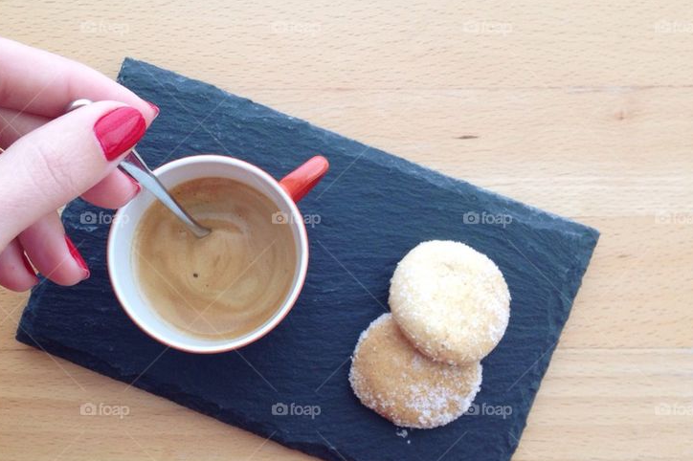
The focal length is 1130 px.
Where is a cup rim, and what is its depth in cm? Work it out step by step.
Location: (276, 316)
Edges: (174, 348), (264, 170)
Size in the image = sqrt((264 - 174)^2 + (348 - 170)^2) = 199 px
Actual size: about 6.6 cm
Distance = focal length * actual size / size in the image = 1130 * 6.6 / 199 = 37.5 cm
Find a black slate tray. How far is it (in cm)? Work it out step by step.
Location: (333, 298)
Edges: (65, 222), (548, 361)
Size in the image = sqrt((548 - 65)^2 + (361 - 222)^2) = 503 px
Actual size: about 18.6 cm
Distance = focal length * actual size / size in the image = 1130 * 18.6 / 503 = 41.8 cm
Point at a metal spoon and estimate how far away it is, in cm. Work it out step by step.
Location: (150, 181)
Edges: (72, 100), (204, 236)
Size in the image = sqrt((204 - 72)^2 + (236 - 100)^2) = 190 px
Actual size: about 6.3 cm
Distance = focal length * actual size / size in the image = 1130 * 6.3 / 190 = 37.5 cm
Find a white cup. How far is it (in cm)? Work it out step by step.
Location: (187, 174)
Edges: (123, 308), (324, 159)
Size in the image = sqrt((324 - 123)^2 + (308 - 159)^2) = 250 px
Actual size: about 8.4 cm
Distance = focal length * actual size / size in the image = 1130 * 8.4 / 250 = 38.0 cm
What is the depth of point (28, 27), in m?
0.430
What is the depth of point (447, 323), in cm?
39.2
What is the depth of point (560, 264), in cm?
41.8
